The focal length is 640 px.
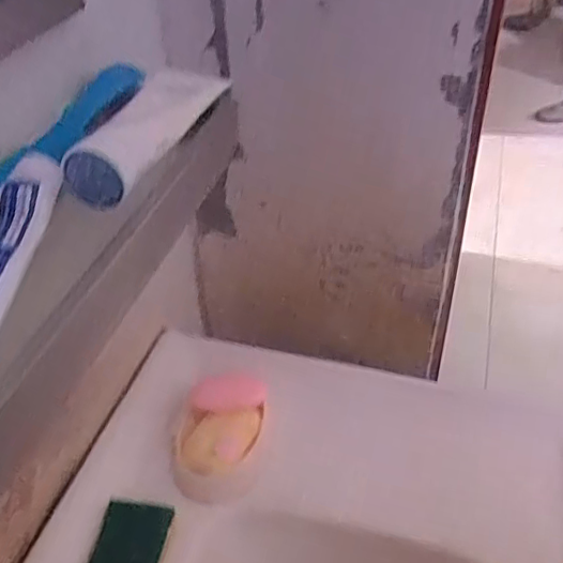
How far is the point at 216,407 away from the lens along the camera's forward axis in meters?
0.633

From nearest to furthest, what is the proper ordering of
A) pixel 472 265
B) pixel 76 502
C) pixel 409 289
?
pixel 76 502
pixel 409 289
pixel 472 265

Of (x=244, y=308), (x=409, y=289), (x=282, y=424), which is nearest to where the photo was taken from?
(x=282, y=424)

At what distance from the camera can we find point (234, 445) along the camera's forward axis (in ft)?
2.008

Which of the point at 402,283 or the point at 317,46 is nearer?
the point at 317,46

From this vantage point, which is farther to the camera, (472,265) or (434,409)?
(472,265)

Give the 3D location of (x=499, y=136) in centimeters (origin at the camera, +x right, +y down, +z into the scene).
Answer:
(83.1, -55.4, 244.7)

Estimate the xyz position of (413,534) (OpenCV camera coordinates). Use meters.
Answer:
(0.122, 0.234, 0.598)

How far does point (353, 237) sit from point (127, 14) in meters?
0.310

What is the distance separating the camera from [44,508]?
0.550m

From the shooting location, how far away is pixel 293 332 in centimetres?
80.0

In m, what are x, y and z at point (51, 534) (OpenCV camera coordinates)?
(-0.197, 0.217, 0.550)

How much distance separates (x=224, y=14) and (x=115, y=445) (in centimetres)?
41.0

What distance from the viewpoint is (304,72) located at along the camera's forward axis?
1.908 ft

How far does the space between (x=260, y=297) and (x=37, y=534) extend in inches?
14.01

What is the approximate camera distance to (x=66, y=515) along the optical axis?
559 mm

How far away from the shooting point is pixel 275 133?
62.9 centimetres

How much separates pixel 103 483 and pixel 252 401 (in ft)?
0.522

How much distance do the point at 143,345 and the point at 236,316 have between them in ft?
0.478

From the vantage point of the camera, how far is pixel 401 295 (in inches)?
28.39

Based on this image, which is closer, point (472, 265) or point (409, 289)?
point (409, 289)

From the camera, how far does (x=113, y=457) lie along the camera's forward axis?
59.8 cm

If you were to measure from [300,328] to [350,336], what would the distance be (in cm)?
6.3
